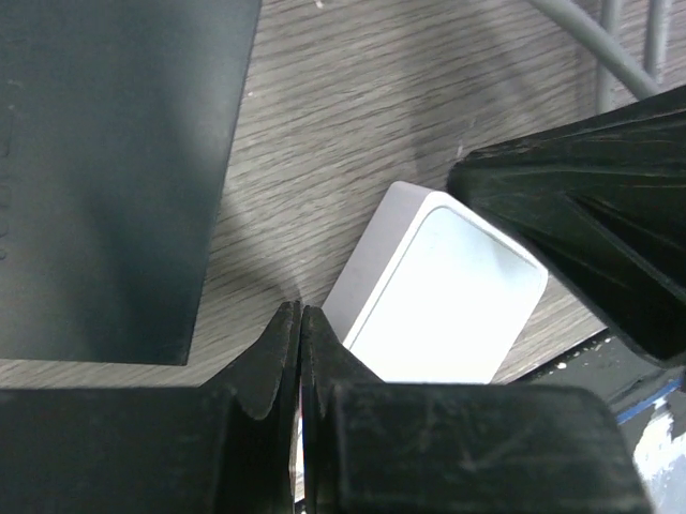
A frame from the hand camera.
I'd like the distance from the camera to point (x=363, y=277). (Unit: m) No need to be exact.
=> ~0.15 m
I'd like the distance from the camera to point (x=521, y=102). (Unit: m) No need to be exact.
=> ~0.18 m
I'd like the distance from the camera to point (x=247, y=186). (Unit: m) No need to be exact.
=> ~0.14 m
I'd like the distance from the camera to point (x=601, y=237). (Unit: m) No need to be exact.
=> ~0.13 m
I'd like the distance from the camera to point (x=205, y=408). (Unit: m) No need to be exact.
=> ~0.03 m
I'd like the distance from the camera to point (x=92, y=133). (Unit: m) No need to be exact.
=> ~0.10 m
